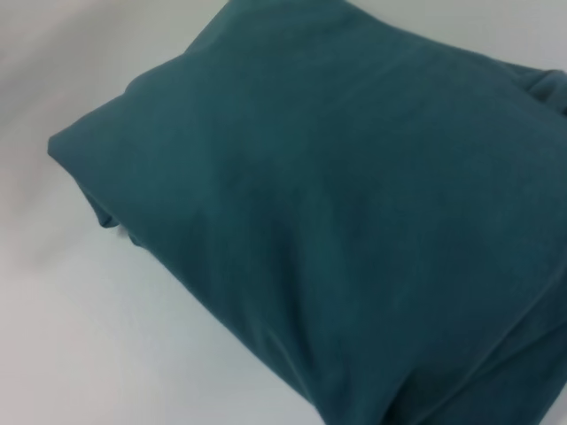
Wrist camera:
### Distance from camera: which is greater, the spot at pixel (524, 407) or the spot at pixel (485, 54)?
The spot at pixel (485, 54)

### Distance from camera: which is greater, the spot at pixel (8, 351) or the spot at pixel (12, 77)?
The spot at pixel (12, 77)

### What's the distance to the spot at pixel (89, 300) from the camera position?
Approximately 11.6 inches

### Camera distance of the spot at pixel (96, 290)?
Approximately 11.7 inches

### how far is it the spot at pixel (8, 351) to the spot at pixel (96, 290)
Approximately 2.2 inches

